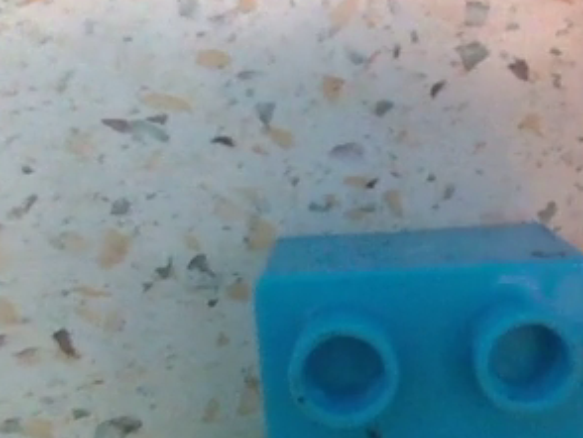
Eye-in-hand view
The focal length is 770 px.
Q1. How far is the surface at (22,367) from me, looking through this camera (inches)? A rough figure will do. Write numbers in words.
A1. four inches

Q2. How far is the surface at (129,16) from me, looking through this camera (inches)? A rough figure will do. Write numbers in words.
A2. three inches

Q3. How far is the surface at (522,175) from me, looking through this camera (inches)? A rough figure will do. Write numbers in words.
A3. three inches

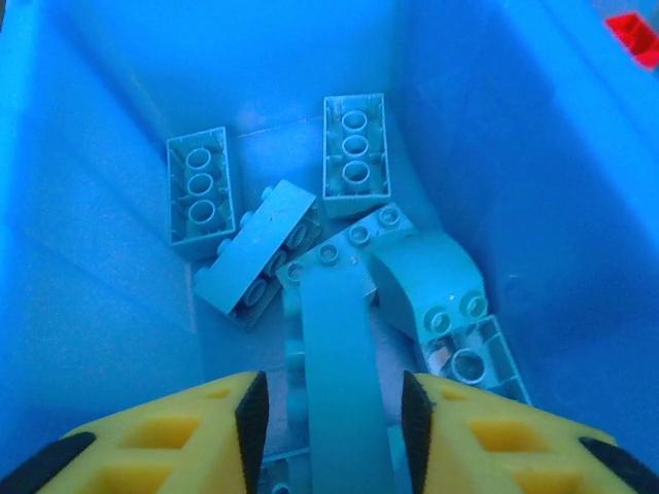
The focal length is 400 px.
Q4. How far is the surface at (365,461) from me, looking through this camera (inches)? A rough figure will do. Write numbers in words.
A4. four inches

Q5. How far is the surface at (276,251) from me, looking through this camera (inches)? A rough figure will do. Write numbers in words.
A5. seven inches

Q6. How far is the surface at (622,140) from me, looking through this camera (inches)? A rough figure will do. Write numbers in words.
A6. three inches

